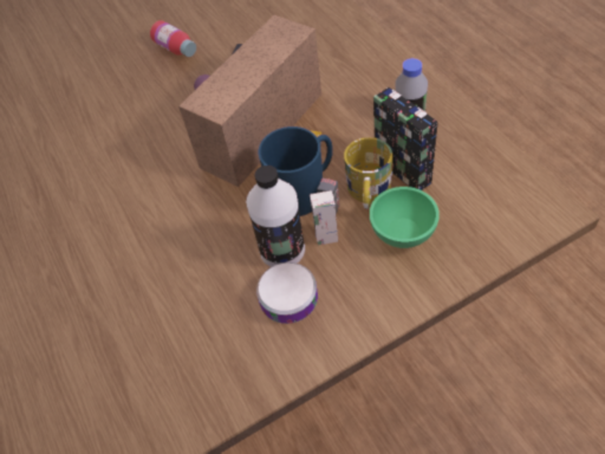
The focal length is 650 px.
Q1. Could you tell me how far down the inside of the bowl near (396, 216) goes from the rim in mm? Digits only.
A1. 43

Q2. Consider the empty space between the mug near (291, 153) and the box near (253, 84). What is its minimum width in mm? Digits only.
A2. 51

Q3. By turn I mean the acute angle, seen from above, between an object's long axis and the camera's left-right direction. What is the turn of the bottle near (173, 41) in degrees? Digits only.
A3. 42

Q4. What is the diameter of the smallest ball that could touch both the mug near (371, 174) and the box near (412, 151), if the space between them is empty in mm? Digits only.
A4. 9

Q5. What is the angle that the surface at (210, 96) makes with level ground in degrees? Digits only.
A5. 0

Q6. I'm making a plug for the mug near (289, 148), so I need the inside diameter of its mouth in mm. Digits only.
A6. 86

